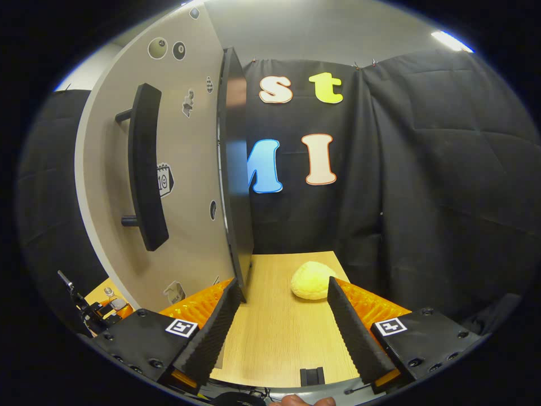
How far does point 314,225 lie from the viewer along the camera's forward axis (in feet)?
1.24

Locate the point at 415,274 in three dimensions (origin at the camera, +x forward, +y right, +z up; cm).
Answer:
(24.6, 28.6, -16.2)

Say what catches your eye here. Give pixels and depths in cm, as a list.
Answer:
- table (282, 338): 16.5 cm

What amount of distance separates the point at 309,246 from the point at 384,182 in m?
0.23

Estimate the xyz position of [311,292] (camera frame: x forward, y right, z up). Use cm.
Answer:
(22.1, 5.7, -14.4)

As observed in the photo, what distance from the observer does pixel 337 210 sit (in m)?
0.37

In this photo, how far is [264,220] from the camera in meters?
0.38

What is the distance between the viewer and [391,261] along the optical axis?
0.30 m

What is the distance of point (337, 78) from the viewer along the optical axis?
314 mm

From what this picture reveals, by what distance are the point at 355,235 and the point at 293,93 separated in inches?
15.09

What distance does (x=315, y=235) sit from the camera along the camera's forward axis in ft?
1.26

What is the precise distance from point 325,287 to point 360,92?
18.20 inches

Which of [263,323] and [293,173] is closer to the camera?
[263,323]

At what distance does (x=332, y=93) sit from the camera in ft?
1.06

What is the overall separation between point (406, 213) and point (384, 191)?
0.231ft

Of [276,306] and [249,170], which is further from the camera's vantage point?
[249,170]

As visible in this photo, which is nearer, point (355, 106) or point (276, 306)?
point (276, 306)

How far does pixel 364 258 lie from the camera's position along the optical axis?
35.8 centimetres
